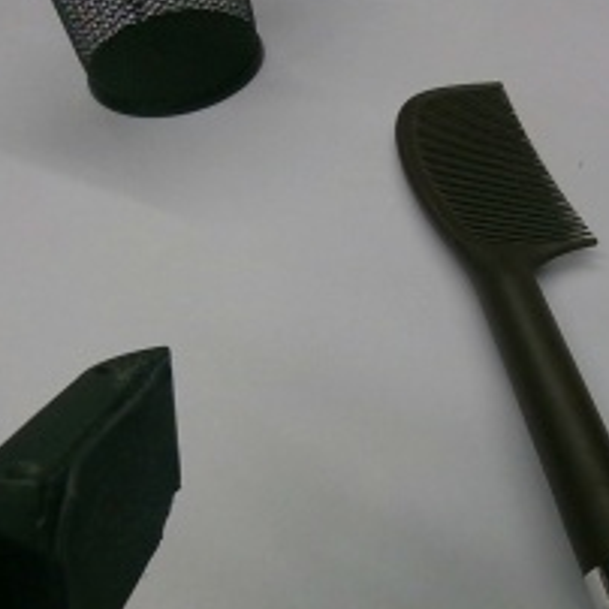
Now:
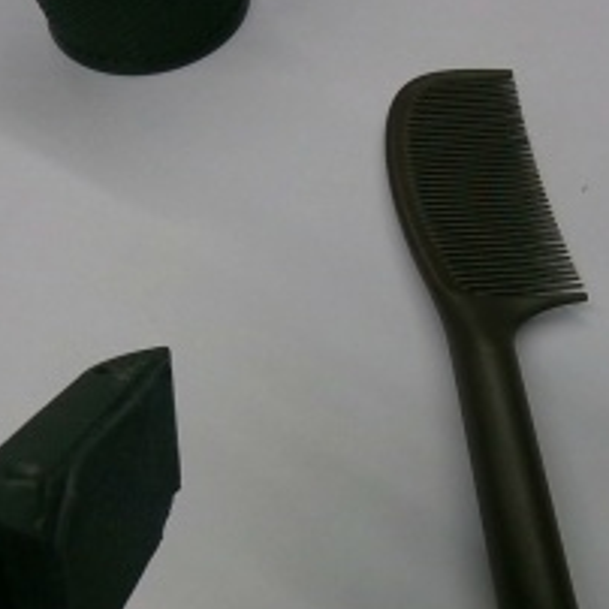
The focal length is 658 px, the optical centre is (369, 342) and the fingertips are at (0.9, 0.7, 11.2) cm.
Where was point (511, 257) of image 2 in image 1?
[522, 216]
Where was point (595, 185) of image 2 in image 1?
[591, 161]
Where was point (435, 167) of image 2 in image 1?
[443, 155]
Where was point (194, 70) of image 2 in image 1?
[219, 109]
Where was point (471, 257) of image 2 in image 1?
[486, 218]
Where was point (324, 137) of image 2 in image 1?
[339, 147]
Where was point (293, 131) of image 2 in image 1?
[311, 146]
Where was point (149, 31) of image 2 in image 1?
[176, 79]
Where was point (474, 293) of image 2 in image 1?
[493, 244]
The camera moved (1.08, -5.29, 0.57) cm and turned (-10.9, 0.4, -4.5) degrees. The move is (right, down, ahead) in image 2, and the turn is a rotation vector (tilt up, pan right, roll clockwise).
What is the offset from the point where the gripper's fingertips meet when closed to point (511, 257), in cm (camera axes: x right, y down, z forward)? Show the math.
Match in image 1: (522, 216)
Lens distortion: small
Corrected for the turn = (522, 216) rotated by (10.9, -0.4, 4.5) degrees = (540, 93)
Shift in y = 93 − 257 = -164 px
Pixels from centre = 93 − 342 = -249 px
Depth = (focal length × move down − pixels from centre × move ahead) ÷ shift = (658 × (-5.29) − (-249) × 0.57) ÷ (-164) = (-3480.82 − (-141.93)) ÷ (-164) = -3338.89 ÷ (-164) = 20.4 cm
Right of the camera = (x − centre x) × depth ÷ focal length = (511 − 369) × 20.4 ÷ 658 = 4.4 cm
Down from the camera = (y − centre y) × depth ÷ focal length = (257 − 342) × 20.4 ÷ 658 = -2.6 cm
Offset = (right, down, depth) − fingertips = (4.4, -2.6, 20.4) − (0.9, 0.7, 11.2) = (3.5, -3.3, 9.2) cm
Between the fingers? no
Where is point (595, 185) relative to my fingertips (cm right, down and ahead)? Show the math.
Match in image 1: (591, 161)
Lens distortion: small
Corrected for the turn = (591, 161) rotated by (10.9, -0.4, 4.5) degrees = (621, 38)
Shift in y = 38 − 185 = -147 px
Pixels from centre = 38 − 342 = -304 px
Depth = (focal length × move down − pixels from centre × move ahead) ÷ shift = (658 × (-5.29) − (-304) × 0.57) ÷ (-147) = (-3480.82 − (-173.28)) ÷ (-147) = -3307.54 ÷ (-147) = 22.5 cm
Right of the camera = (x − centre x) × depth ÷ focal length = (595 − 369) × 22.5 ÷ 658 = 7.7 cm
Down from the camera = (y − centre y) × depth ÷ focal length = (185 − 342) × 22.5 ÷ 658 = -5.4 cm
Offset = (right, down, depth) − fingertips = (7.7, -5.4, 22.5) − (0.9, 0.7, 11.2) = (6.8, -6.1, 11.3) cm
Between the fingers? no
